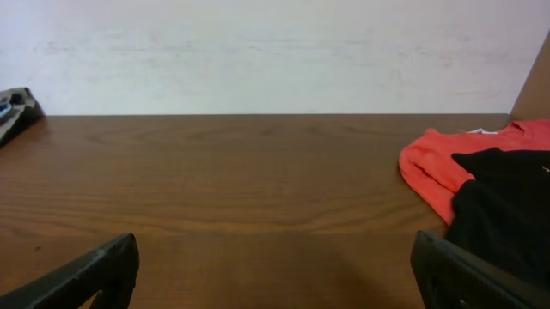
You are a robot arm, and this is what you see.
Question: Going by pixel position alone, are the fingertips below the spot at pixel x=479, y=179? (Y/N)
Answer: Y

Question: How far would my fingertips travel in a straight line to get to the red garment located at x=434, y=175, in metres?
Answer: roughly 0.390 metres

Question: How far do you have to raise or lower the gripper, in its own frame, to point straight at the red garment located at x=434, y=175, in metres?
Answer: down: 0.126 metres

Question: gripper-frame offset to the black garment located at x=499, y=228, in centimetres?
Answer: right: 25.5 centimetres, down: 13.5 centimetres, forward: 17.8 centimetres

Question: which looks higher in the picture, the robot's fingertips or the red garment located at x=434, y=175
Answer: the red garment located at x=434, y=175

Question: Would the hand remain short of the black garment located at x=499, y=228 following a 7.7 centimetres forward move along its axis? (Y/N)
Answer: Y

